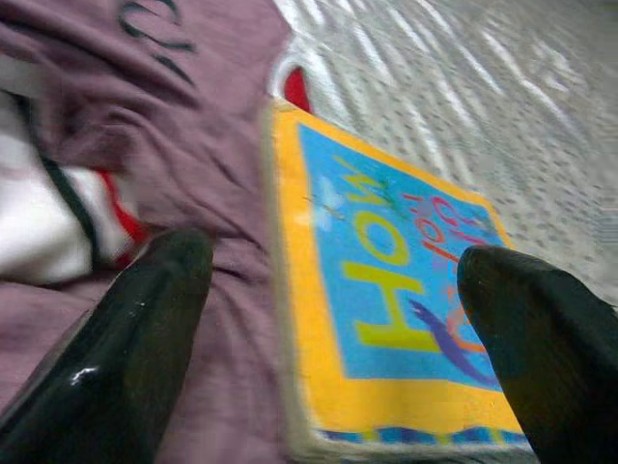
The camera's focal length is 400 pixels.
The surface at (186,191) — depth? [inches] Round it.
approximately 5in

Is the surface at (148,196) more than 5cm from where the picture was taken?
yes

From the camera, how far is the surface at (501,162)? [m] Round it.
approximately 0.34m

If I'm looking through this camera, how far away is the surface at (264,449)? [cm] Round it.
approximately 11cm

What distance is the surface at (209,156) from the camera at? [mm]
approximately 151mm

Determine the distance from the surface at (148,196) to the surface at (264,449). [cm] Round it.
approximately 9cm

